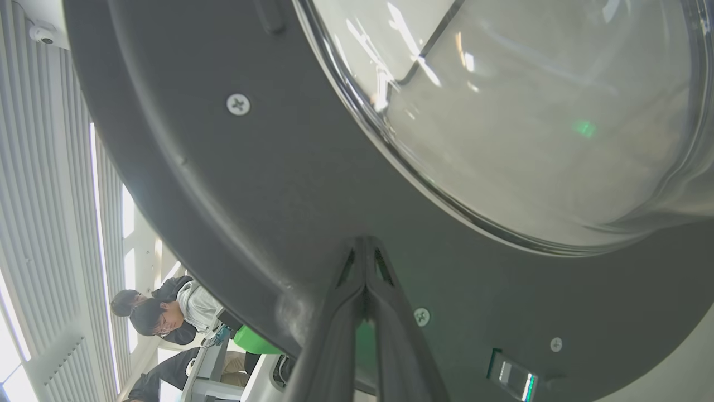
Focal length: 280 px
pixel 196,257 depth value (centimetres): 9
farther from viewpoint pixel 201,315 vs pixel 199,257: pixel 201,315
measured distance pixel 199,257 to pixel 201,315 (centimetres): 144
